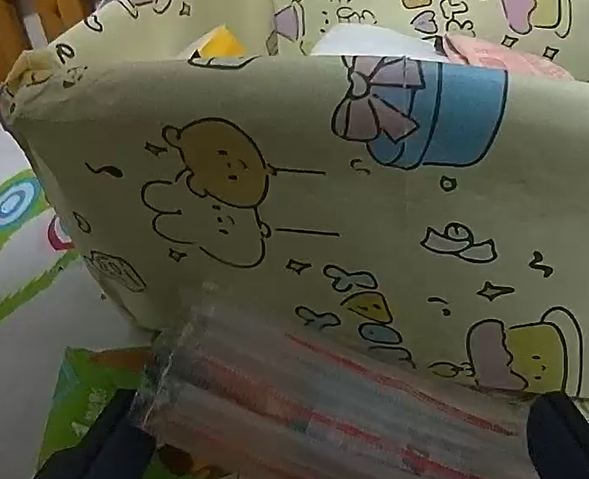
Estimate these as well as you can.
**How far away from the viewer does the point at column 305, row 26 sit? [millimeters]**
226 millimeters.

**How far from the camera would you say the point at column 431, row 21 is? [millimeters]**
205 millimeters.

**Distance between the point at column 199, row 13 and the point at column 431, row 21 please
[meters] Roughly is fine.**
0.10 meters.

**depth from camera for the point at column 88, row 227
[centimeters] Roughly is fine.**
13 centimeters.

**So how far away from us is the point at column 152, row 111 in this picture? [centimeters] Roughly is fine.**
9 centimeters.

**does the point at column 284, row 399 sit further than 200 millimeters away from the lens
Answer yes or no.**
No.

